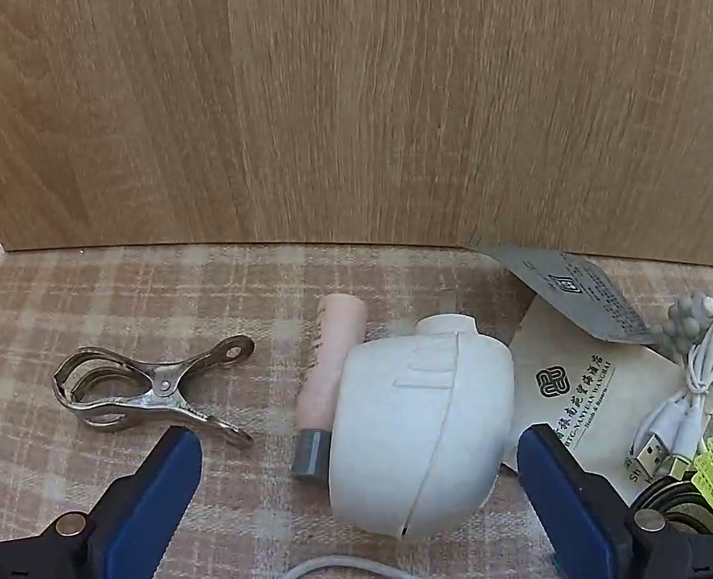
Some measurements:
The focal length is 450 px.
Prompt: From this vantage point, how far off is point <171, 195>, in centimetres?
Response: Close to 19.1 cm.

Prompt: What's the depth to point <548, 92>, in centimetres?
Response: About 15.4 cm.

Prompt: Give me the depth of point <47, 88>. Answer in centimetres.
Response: I'd estimate 15.0 cm.

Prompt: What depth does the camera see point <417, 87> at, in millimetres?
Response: Approximately 158 mm.

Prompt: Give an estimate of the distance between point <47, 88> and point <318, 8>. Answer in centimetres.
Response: It's about 12.7 cm.

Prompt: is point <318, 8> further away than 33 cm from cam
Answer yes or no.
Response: no

